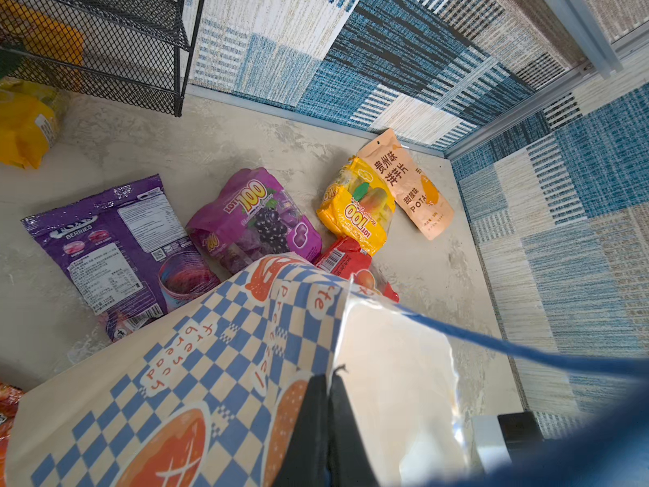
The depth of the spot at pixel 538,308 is 0.710 meters.
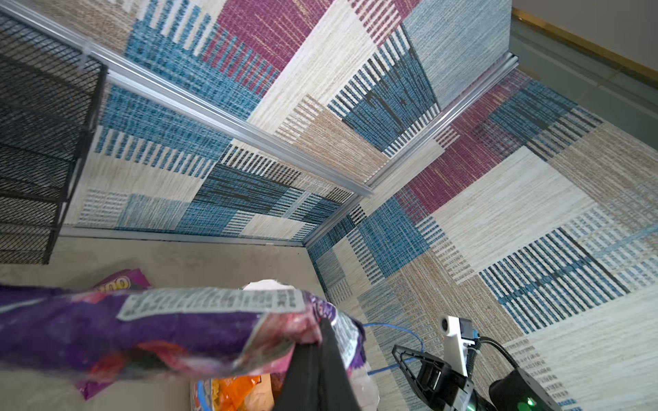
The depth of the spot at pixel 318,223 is 1.012 meters.
